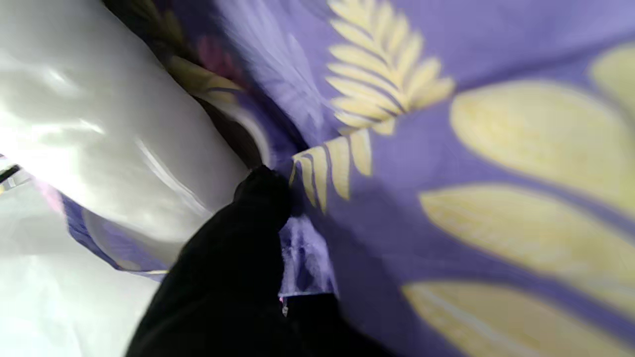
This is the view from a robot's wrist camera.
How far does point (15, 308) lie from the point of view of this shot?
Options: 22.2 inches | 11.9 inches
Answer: 22.2 inches
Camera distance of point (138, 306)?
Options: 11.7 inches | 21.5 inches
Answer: 21.5 inches
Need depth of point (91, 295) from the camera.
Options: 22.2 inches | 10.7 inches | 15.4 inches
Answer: 22.2 inches
